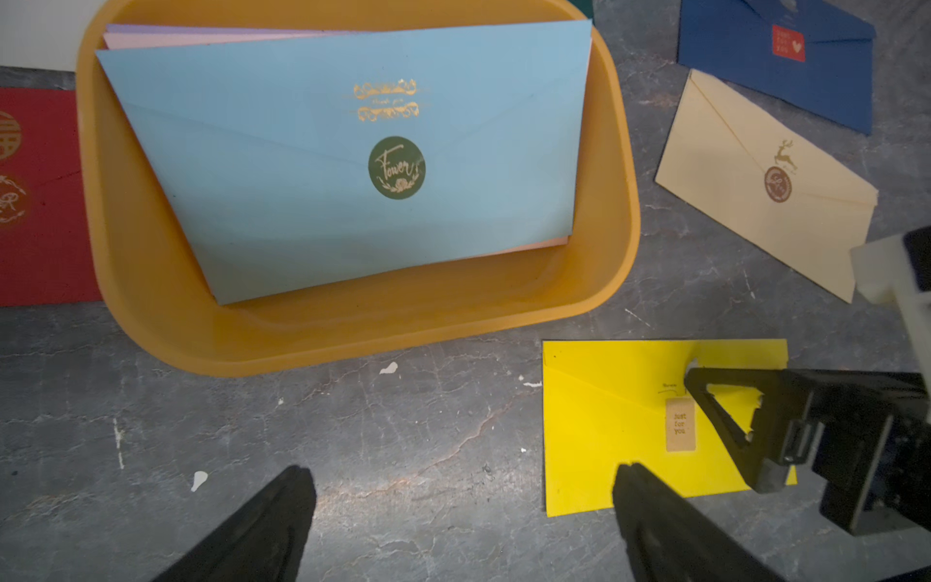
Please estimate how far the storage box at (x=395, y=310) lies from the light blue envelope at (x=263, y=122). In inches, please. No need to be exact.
4 in.
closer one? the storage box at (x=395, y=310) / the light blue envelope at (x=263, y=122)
The light blue envelope.
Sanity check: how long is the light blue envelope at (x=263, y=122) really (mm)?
216 mm.
